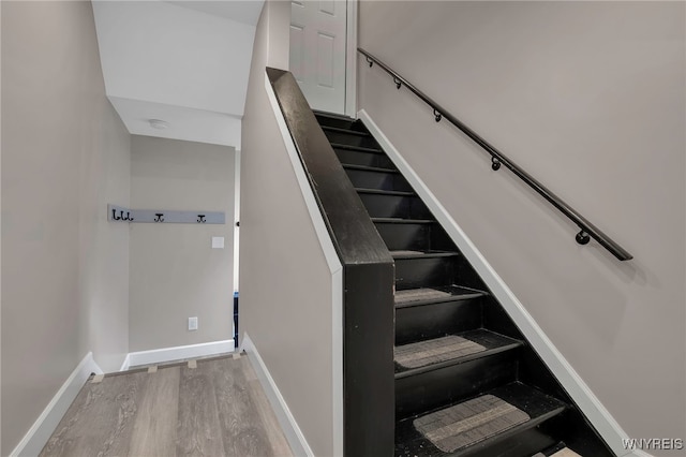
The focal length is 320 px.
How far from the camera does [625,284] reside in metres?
1.23

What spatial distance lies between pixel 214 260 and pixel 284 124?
257cm

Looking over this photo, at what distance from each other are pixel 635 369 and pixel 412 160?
1.65 metres

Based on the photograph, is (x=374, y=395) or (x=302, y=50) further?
(x=302, y=50)

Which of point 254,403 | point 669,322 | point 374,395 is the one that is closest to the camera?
point 374,395

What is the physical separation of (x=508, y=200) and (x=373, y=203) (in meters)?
0.83

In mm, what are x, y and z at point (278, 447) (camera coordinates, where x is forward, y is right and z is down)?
(1308, -265, 897)

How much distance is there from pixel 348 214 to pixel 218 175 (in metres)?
2.96

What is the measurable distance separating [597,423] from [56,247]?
7.98 feet

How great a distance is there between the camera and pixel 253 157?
222 cm

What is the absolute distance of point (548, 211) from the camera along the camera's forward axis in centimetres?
149

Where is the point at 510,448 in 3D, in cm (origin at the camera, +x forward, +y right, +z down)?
(125, 65, 86)

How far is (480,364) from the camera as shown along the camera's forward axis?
1.46 meters

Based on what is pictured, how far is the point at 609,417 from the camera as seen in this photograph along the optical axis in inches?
49.7

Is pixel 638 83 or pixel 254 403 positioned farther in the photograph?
pixel 254 403

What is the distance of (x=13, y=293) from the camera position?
1119 mm

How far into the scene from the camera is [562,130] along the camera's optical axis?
144 centimetres

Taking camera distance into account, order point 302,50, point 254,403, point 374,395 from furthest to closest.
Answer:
point 302,50 > point 254,403 > point 374,395

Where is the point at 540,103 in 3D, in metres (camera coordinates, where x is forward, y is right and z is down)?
(1.52, 0.94, -0.60)

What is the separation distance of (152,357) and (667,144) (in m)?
4.16

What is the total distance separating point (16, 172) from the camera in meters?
1.12

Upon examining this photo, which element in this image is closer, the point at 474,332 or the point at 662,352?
the point at 662,352

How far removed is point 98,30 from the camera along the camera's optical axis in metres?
2.04
